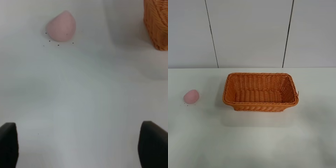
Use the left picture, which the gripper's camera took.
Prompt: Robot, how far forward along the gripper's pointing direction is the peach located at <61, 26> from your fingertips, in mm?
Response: 371 mm or so.

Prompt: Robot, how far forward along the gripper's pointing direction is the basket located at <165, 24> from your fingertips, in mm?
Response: 286 mm or so.

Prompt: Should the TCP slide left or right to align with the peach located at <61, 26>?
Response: Left, judging by the image.

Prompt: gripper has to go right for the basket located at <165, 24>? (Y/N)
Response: Y

